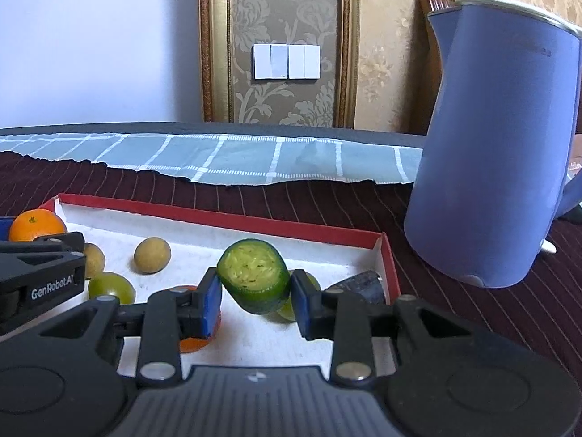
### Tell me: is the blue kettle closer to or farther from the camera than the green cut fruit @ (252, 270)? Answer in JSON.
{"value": "farther"}

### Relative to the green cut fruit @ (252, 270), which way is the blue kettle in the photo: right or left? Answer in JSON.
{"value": "right"}

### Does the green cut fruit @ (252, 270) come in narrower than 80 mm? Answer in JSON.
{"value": true}

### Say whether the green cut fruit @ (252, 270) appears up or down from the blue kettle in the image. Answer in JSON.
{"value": "down"}

